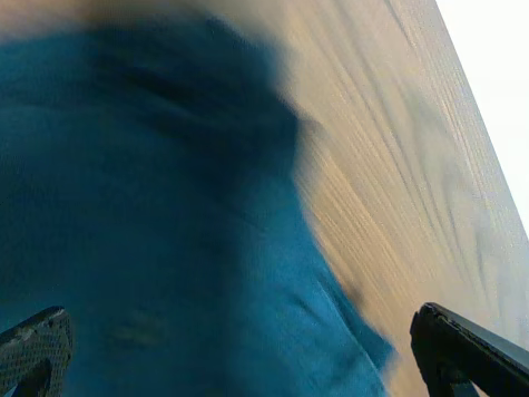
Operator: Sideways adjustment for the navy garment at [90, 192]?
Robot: 3.0 inches to the left
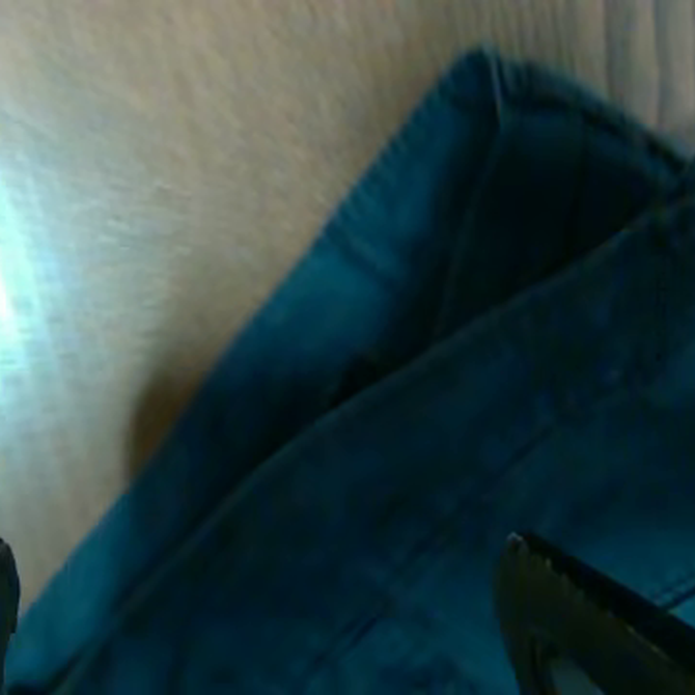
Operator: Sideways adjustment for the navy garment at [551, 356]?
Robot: 2.7 inches to the right
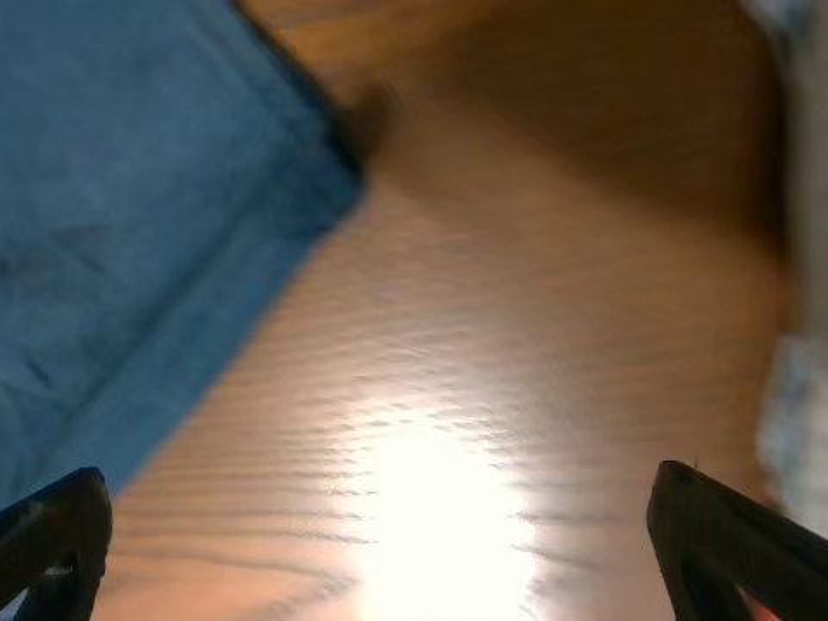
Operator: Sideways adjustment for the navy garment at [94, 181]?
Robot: 4.2 inches to the left
